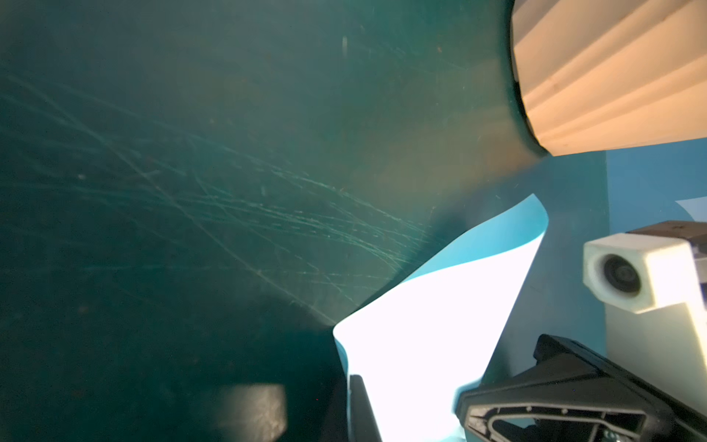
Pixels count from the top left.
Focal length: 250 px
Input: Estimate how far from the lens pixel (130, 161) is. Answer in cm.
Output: 6.4 centimeters.
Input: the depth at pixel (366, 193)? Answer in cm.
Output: 10.7 centimeters.
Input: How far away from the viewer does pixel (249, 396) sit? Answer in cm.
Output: 7.9 centimeters.
